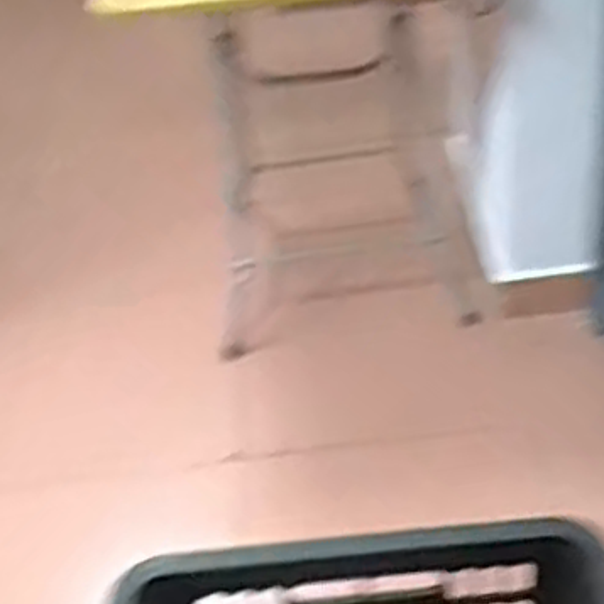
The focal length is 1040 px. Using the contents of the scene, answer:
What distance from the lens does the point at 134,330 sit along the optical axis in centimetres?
203.0

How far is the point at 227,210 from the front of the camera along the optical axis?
2.102 metres

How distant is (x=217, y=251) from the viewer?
81.20 inches

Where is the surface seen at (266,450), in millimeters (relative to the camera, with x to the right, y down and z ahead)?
(-58, 247, 1733)

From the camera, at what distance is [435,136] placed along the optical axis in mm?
2186

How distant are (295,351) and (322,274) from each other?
0.193m

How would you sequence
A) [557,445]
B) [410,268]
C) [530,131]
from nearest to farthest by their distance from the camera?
[557,445] → [530,131] → [410,268]

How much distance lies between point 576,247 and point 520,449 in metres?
0.423

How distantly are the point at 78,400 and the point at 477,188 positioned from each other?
2.744 ft

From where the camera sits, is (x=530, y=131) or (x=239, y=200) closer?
(x=530, y=131)

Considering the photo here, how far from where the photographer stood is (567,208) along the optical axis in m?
1.885

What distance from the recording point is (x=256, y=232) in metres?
2.080

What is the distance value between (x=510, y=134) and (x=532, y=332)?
0.360 meters

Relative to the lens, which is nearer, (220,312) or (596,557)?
(596,557)

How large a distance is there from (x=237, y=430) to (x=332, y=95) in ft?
2.284

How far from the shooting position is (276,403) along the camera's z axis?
181.0 centimetres

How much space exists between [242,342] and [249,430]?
8.78 inches

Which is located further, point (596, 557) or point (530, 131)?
point (530, 131)

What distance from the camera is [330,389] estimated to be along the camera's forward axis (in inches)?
71.59

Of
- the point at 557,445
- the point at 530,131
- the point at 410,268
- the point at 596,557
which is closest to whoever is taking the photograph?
the point at 596,557

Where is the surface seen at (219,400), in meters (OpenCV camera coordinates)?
(-0.145, 0.173, 1.849)

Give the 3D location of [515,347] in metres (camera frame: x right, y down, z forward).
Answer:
(0.382, 0.082, 1.842)

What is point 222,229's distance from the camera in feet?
6.872
